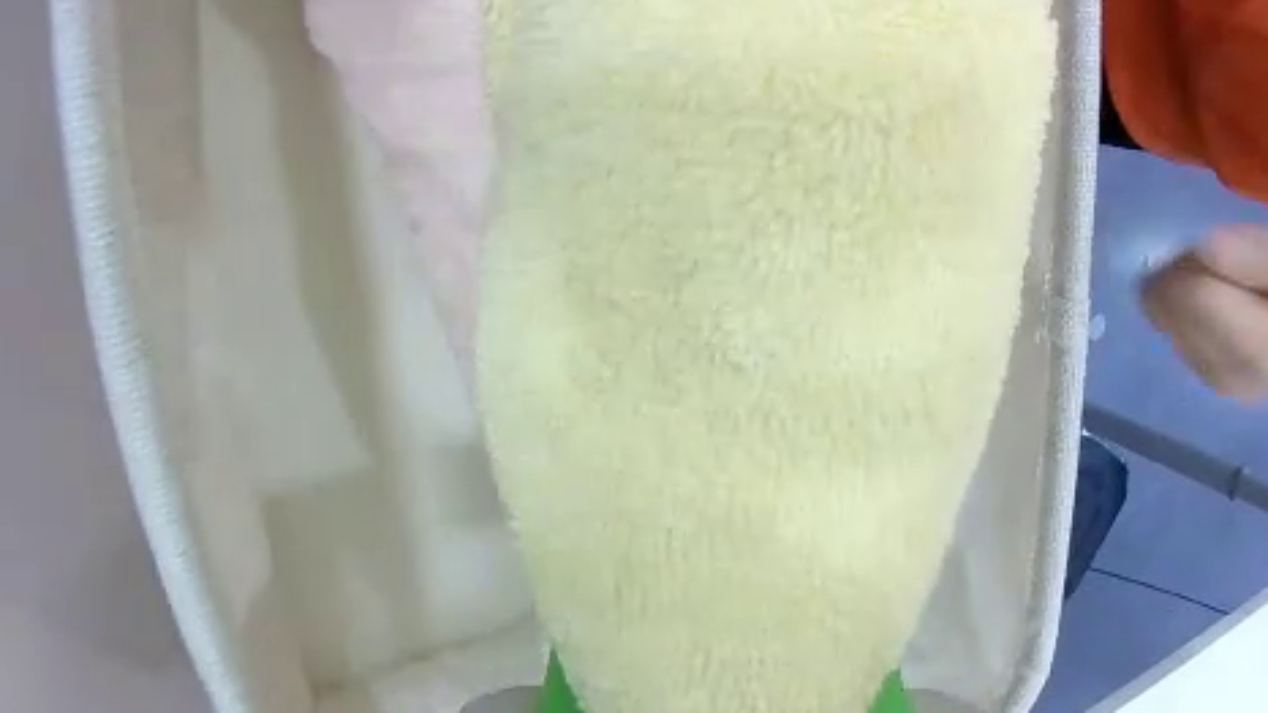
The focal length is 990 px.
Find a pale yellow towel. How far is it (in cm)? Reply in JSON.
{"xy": [765, 322], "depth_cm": 10.5}
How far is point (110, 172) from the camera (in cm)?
12.4
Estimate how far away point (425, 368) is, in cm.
28.6
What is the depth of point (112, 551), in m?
0.244
